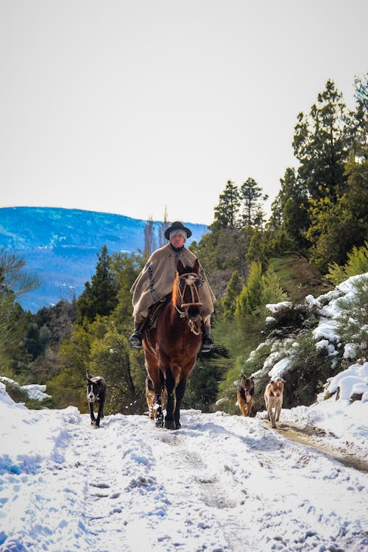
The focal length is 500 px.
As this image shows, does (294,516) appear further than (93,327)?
No

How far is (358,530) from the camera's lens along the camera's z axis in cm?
338

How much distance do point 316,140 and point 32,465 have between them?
31779 millimetres

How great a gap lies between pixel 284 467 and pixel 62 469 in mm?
2367

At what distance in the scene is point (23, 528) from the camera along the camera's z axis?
3355 millimetres

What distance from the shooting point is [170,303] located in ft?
30.1

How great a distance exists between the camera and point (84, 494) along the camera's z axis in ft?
14.4

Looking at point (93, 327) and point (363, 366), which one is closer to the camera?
point (363, 366)

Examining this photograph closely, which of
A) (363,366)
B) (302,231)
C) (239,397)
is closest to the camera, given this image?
(363,366)

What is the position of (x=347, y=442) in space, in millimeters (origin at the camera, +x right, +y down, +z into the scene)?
(2357, 2400, 7238)

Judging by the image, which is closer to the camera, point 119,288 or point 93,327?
point 93,327

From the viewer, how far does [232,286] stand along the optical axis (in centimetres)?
3922

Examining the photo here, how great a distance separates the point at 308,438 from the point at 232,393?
393 inches

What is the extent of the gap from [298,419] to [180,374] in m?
2.59

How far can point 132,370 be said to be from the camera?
116 ft

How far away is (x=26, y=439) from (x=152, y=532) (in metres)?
3.05

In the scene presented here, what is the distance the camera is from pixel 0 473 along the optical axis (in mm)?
4453

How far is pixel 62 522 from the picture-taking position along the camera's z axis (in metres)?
3.62

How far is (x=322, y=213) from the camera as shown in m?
26.9

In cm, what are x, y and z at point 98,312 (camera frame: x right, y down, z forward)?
(-921, 395, 5450)

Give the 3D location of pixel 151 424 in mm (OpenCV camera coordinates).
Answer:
(-637, 2883, 9773)

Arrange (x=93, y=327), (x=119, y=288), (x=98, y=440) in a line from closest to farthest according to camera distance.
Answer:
1. (x=98, y=440)
2. (x=93, y=327)
3. (x=119, y=288)

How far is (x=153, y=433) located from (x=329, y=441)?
269 cm
